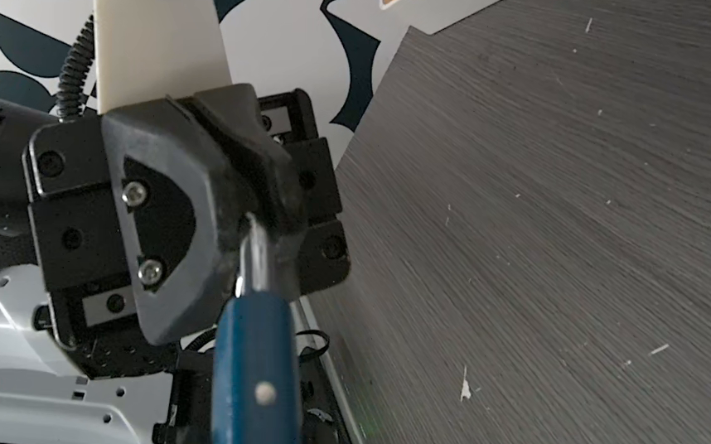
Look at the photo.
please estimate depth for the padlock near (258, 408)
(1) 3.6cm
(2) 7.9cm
2

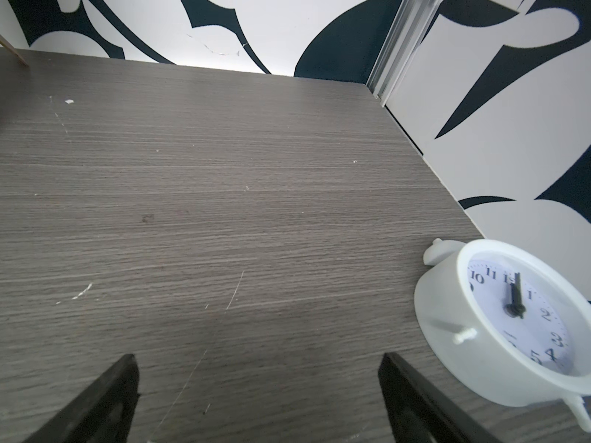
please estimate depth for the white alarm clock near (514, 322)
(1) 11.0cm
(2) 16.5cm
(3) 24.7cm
2

